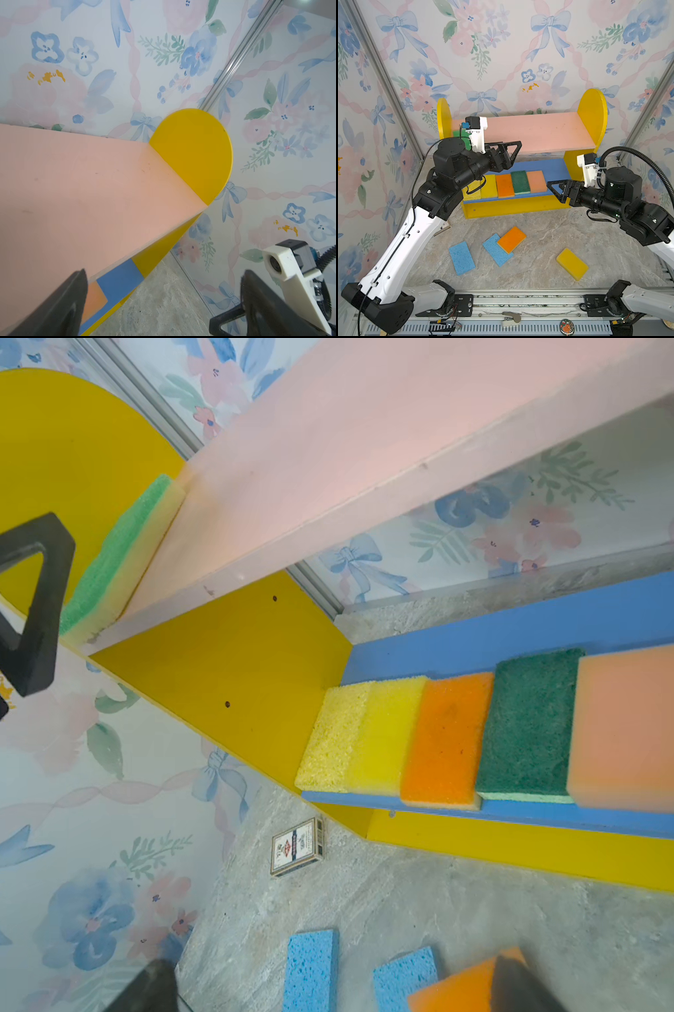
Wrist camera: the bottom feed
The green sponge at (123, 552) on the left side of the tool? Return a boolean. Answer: true
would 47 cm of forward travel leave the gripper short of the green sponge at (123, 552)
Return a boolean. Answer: false
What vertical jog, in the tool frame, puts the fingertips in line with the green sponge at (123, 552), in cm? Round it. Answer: 5 cm up
